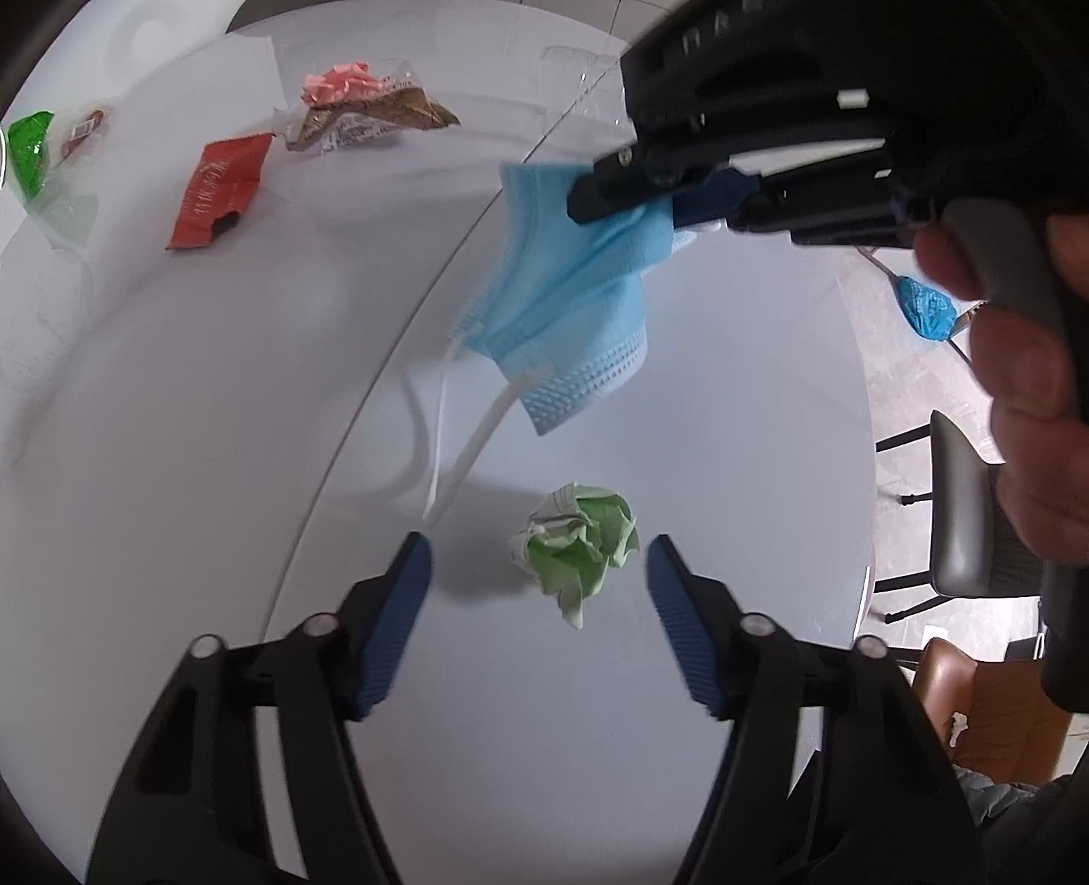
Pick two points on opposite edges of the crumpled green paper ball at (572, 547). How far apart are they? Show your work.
Real size: about 3.4 cm
Edges: (541, 590), (614, 491)
Size in pixels = sqrt((614 - 541)^2 + (590 - 491)^2) = 123 px
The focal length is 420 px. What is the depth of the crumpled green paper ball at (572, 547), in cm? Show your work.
Depth = focal length * real size / size in pixels = 420 * 3.4 / 123 = 11.6 cm
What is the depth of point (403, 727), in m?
0.110
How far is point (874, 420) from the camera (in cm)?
116.5
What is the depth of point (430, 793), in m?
0.102
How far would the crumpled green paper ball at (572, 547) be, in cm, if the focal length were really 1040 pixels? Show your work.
Depth = focal length * real size / size in pixels = 1040 * 3.4 / 123 = 28.7 cm
